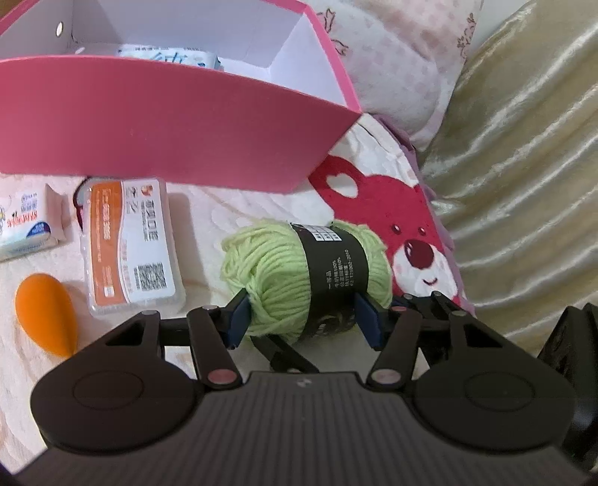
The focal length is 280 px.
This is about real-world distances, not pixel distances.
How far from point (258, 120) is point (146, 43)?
0.797ft

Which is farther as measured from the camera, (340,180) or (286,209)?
(340,180)

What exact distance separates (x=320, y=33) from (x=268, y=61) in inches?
4.50

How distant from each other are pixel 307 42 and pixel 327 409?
30.7 cm

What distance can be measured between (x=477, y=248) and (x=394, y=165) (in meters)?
0.354

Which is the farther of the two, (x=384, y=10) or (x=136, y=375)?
(x=384, y=10)

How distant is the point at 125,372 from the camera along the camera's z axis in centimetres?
5.3

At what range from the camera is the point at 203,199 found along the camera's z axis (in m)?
0.211

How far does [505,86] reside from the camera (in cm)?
49.3

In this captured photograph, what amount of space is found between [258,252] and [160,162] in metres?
0.104

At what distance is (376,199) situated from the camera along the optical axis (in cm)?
30.7

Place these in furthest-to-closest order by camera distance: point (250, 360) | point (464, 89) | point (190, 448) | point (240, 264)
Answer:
point (464, 89), point (250, 360), point (240, 264), point (190, 448)

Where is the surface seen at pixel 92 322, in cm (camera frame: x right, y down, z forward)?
(-12.9, 5.6, 12.9)

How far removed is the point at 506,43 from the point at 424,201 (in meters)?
0.593

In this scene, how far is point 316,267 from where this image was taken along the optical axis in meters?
0.146

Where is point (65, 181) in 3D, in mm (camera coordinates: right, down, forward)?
(-184, -38, 156)

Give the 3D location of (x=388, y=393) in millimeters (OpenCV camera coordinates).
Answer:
(20, 37, 54)

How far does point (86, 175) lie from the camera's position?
0.164 meters

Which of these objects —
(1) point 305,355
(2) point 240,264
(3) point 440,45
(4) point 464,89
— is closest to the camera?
(2) point 240,264

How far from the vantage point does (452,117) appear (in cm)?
63.3

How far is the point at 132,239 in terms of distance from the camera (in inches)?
5.59

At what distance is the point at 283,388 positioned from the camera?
0.185 feet

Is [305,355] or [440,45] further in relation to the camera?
[440,45]
